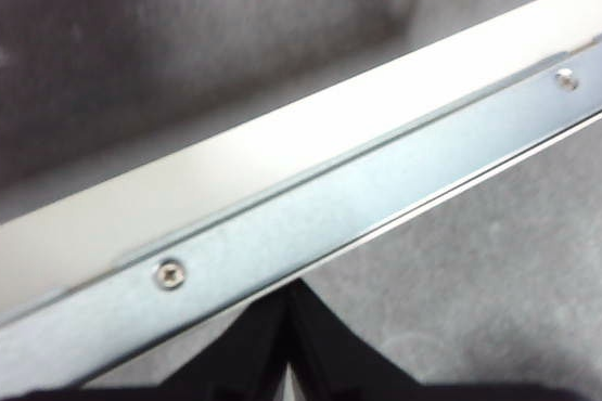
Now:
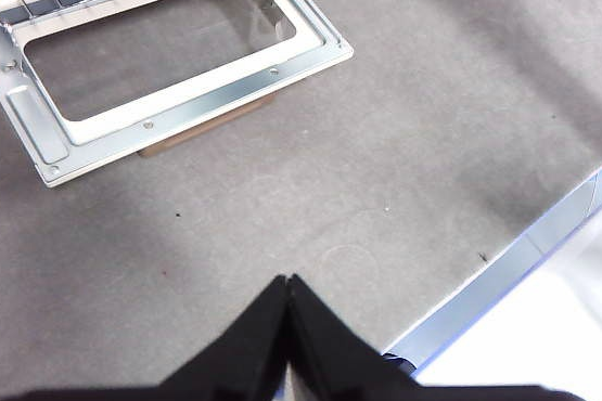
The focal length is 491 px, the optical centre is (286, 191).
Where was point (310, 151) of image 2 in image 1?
[499, 275]
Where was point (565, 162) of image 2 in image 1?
out of view
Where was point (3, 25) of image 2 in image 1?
out of view
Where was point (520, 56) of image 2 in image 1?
out of view
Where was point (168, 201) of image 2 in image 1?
hidden
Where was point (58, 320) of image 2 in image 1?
out of view
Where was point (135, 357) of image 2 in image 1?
out of view
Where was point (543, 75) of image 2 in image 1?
out of view
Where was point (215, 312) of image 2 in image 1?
out of view
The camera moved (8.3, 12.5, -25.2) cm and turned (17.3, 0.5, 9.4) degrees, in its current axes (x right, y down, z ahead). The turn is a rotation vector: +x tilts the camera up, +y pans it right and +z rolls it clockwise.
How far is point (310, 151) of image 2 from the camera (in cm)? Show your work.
Same point in image 1: (499, 275)
Lens distortion: small
Without the rotation = (499, 275) rotated by (-17.3, -0.5, -9.4) degrees = (538, 399)
Disparity in y = 399 - 151 = 248 px
Pixels from centre = 399 - 191 = 208 px
Depth = (focal length * move down - pixels from centre * move ahead) / disparity = (491 * 12.5 - 208 * (-25.2)) / 248 = (6137.5 - (-5241.6)) / 248 = 11379.1 / 248 = 45.9 cm
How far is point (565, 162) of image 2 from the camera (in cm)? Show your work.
Same point in image 1: out of view, so can't triangulate
Depth: about 52.0 cm
